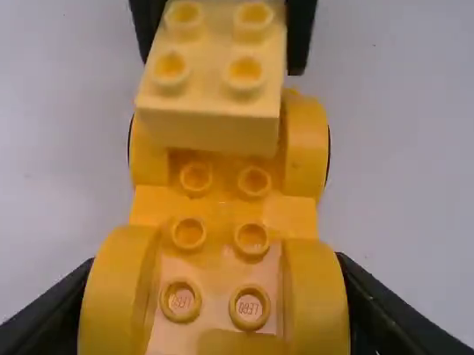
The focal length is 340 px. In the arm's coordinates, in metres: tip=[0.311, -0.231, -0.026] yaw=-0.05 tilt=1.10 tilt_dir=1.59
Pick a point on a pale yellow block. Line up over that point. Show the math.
Pale yellow block: at (215, 80)
Going straight down, the gripper lands at: (215, 273)
Gap right in the image ≈ 0.006 m
Gap up in the image ≈ 0.030 m
Image right, in the arm's axes = (cos(yaw), sin(yaw)) = (cos(-0.05), sin(-0.05)) = (0.999, -0.050)
Image up, in the arm's axes = (-sin(yaw), cos(yaw)) = (0.050, 0.999)
Move = gap right * image right + gap up * image up = 0.006 * (0.999, -0.050) + 0.030 * (0.050, 0.999) = (0.007, 0.030) m
Goal = tip + move = (0.311, -0.231) + (0.007, 0.030) = (0.318, -0.201) m
Distance to move = sqrt(0.007^2 + 0.030^2) = 0.031 m
Lined up before the move (within 0.02 m)? 0.031 >= 0.02, so no
